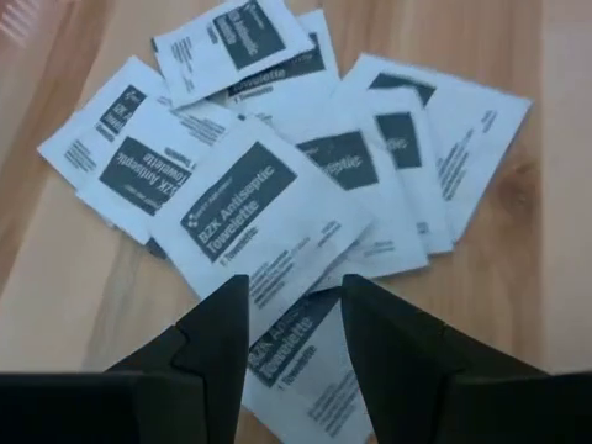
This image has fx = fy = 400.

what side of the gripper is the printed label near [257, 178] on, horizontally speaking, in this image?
left
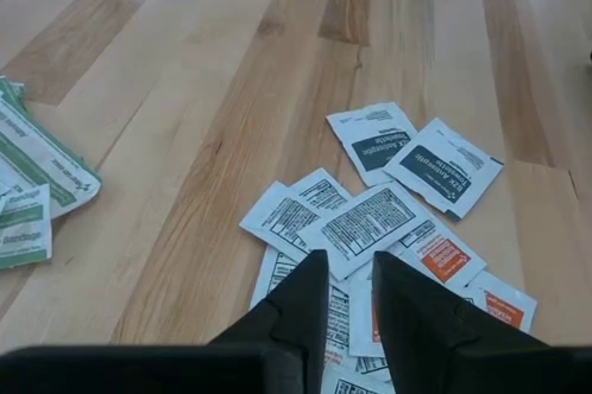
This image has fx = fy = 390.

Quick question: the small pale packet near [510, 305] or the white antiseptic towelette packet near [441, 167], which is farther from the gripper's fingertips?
the white antiseptic towelette packet
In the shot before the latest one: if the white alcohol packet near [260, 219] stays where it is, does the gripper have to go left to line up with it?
yep
